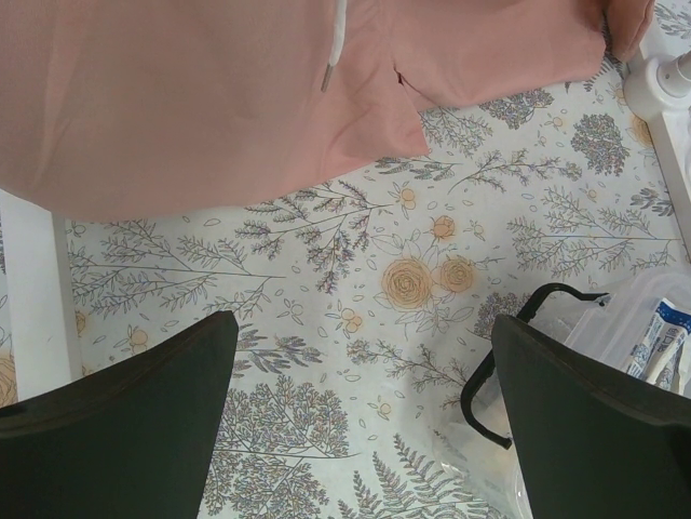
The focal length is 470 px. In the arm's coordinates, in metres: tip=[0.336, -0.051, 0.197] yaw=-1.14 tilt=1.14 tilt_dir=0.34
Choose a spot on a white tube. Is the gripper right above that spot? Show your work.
White tube: at (663, 338)
Spot straight below the gripper: (313, 357)
Gap right in the image: about 0.173 m
Gap up in the image: about 0.004 m
Image right, in the arm's axes = (cos(yaw), sin(yaw)) = (cos(-1.14), sin(-1.14)) = (0.418, -0.909)
Image up, in the arm's axes = (-sin(yaw), cos(yaw)) = (0.909, 0.418)
Move = gap right * image right + gap up * image up = 0.173 * (0.418, -0.909) + 0.004 * (0.909, 0.418) = (0.076, -0.156) m
Target = tip + move = (0.336, -0.051) + (0.076, -0.156) = (0.412, -0.207) m
Distance to move = sqrt(0.076^2 + (-0.156)^2) = 0.174 m
Lined up (within 0.02 m)? 0.174 >= 0.02, so no
